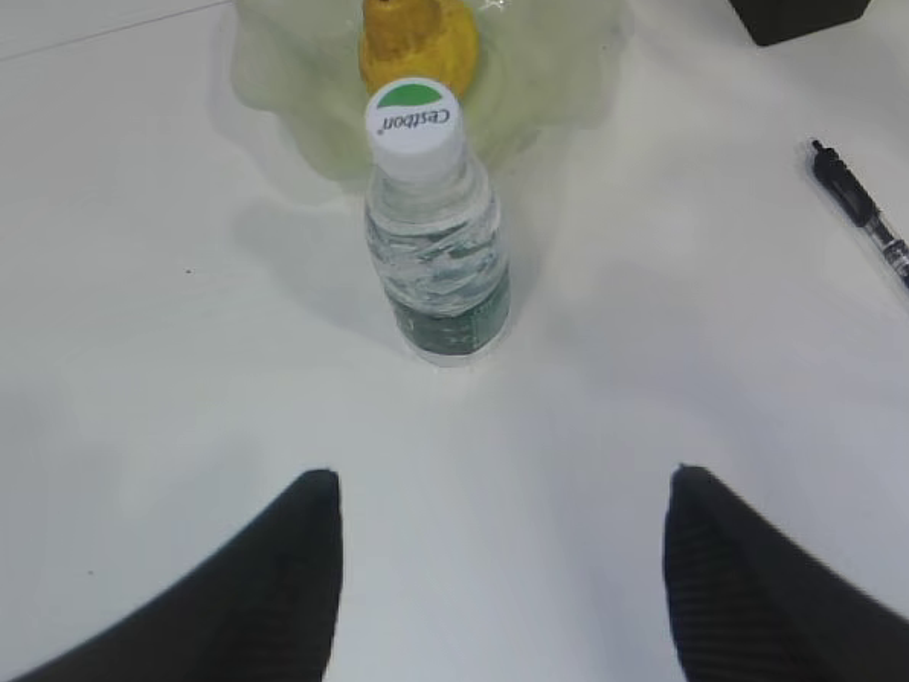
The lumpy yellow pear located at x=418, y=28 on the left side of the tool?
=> Yes
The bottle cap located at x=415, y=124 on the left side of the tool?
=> Yes
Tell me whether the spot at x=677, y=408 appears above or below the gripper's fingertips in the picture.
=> Above
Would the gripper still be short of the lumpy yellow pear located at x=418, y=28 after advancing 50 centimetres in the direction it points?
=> No
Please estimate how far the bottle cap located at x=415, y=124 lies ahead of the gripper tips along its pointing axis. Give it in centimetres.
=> 14.6 centimetres
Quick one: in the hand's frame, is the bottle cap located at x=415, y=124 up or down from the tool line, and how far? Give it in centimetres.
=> Up: 4.6 centimetres
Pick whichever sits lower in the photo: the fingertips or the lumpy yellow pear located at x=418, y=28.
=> The fingertips
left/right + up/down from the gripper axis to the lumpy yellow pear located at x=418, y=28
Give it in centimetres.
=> Left: 4.2 centimetres, up: 7.5 centimetres
